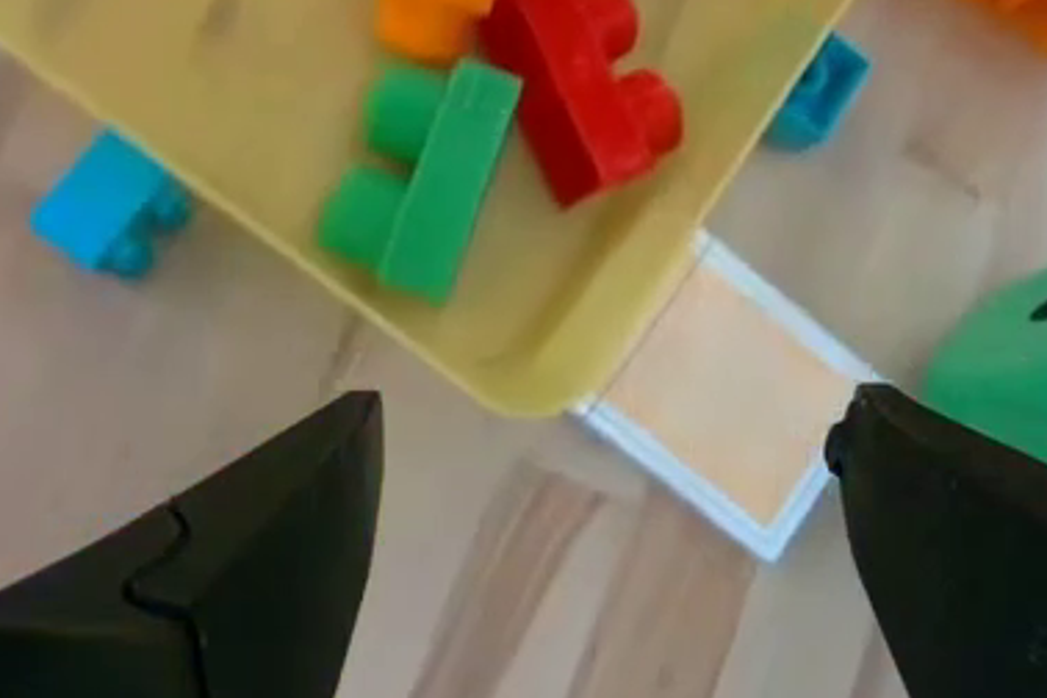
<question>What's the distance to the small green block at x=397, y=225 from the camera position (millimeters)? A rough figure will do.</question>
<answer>Around 234 millimeters.</answer>
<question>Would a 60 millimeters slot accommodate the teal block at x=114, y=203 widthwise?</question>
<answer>yes</answer>
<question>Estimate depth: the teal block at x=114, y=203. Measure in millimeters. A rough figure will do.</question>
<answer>Its depth is about 219 millimeters.</answer>
